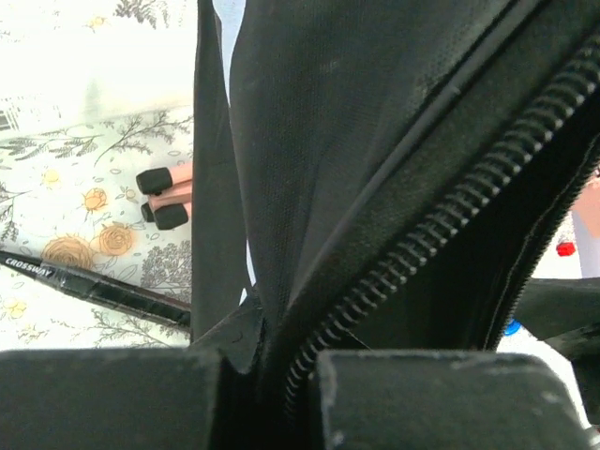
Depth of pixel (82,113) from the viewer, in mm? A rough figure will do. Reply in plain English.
319 millimetres or so.

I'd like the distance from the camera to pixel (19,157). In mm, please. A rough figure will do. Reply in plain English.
324 millimetres or so.

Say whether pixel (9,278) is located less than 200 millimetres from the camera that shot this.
No

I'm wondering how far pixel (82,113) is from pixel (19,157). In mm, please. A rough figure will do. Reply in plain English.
Roughly 66 millimetres.

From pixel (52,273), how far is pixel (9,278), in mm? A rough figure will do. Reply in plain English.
37 millimetres

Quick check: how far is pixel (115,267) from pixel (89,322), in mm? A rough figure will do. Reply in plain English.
Just about 50 millimetres.

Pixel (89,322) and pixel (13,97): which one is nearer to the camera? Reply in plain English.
Pixel (13,97), by the look of it.

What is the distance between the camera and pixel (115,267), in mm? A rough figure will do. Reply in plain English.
Estimated at 347 millimetres.

